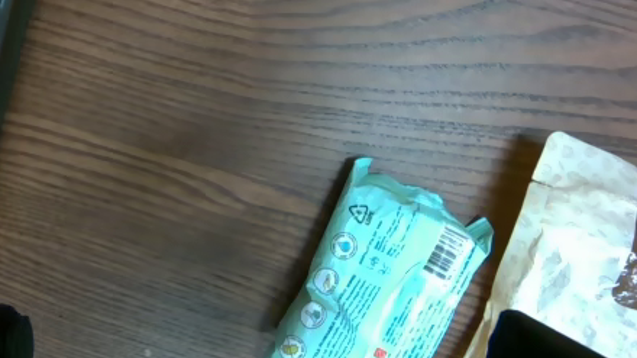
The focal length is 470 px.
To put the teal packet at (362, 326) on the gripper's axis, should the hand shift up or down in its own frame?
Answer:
It's down.
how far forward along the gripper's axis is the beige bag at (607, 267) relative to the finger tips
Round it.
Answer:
I'd say 0.09 meters.
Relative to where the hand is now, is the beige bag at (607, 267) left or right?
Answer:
Right, that's it.
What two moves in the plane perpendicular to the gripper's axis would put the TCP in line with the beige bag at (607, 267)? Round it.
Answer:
Go 0.15 meters right and 0.05 meters down.
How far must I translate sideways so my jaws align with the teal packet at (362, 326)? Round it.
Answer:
Estimate: 0.05 meters right.
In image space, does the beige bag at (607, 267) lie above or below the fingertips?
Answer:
The beige bag at (607, 267) appears above the fingertips in the picture.
